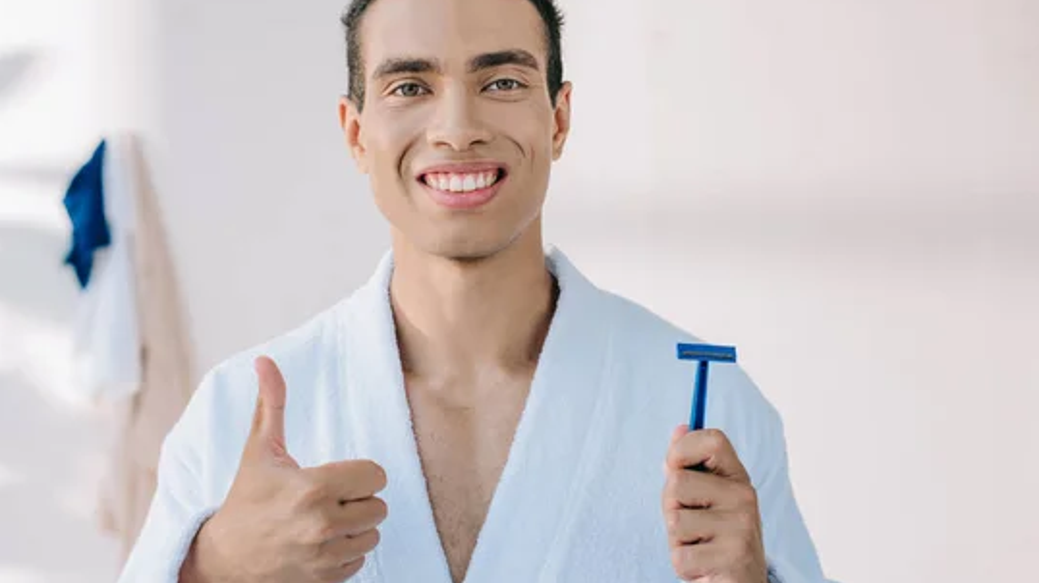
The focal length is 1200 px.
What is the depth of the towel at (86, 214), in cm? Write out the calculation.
Opposite edges: (105, 140), (82, 288)
Actual size ≈ 33.4 cm
Apparent size = √((105 - 82)² + (288 - 140)²) = 150 px
Distance = focal length × actual size / apparent size = 1200 × 33.4 / 150 = 267.2 cm
